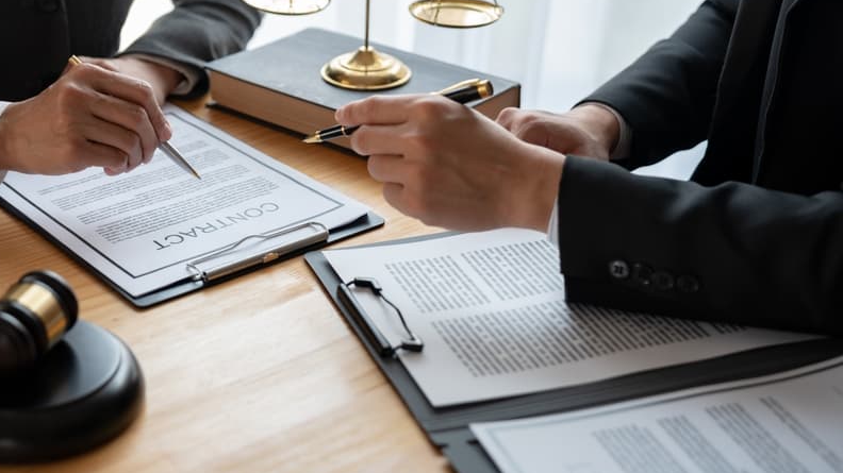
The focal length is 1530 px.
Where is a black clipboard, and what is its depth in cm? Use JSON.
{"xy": [233, 270], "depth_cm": 88.9}
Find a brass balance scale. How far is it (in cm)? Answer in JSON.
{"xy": [423, 10], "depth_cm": 111.3}
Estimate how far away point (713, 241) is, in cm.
82.8
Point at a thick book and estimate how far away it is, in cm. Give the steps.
Position in the image: (316, 100)
Opposite edges: (212, 81), (518, 85)
Apparent size = √((518 - 212)² + (85 - 81)²) = 306 px
Actual size ≈ 22.2 cm
Depth = focal length · actual size / apparent size = 1530 · 22.2 / 306 = 111.0 cm
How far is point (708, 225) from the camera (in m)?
0.829
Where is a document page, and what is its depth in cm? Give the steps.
Position in the image: (515, 318)
Opposite edges: (336, 271), (800, 339)
Apparent size = √((800 - 336)² + (339 - 271)²) = 469 px
Actual size ≈ 25.6 cm
Depth = focal length · actual size / apparent size = 1530 · 25.6 / 469 = 83.5 cm
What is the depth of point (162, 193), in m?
0.982
